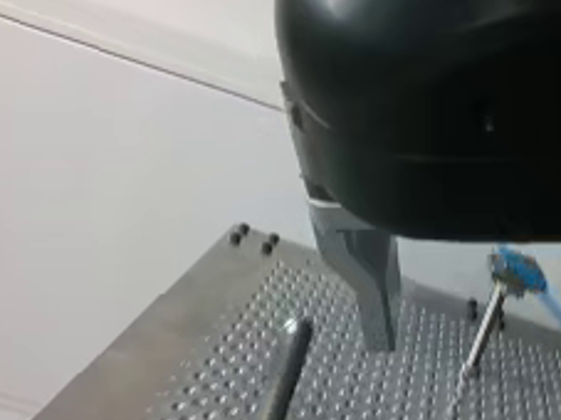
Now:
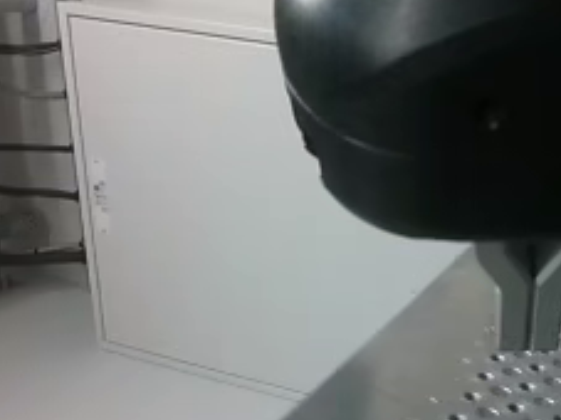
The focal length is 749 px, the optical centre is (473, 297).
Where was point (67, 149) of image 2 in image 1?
out of view
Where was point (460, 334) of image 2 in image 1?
out of view
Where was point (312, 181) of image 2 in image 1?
out of view
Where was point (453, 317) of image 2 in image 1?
[100, 415]
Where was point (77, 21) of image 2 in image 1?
out of view
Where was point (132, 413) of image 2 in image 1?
out of view
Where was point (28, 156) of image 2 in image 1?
out of view
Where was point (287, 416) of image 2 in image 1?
out of view
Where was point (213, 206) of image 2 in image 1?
out of view
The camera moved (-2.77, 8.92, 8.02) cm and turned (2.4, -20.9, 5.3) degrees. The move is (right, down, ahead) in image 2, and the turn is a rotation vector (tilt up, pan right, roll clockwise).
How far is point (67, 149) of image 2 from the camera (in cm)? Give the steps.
Same point in image 1: out of view, so can't triangulate
Depth ≈ 171.8 cm
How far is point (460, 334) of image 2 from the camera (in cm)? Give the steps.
Same point in image 1: out of view, so can't triangulate
Depth ≈ 38.1 cm
